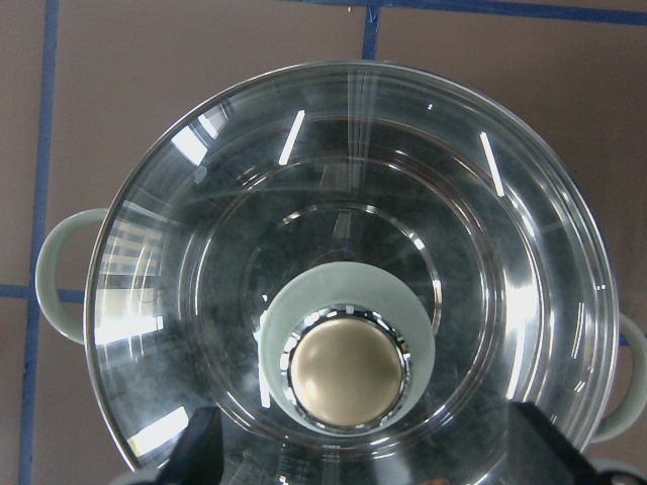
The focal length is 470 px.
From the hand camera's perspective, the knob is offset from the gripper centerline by 0.7 inches up.
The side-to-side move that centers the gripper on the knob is 0.2 inches left.
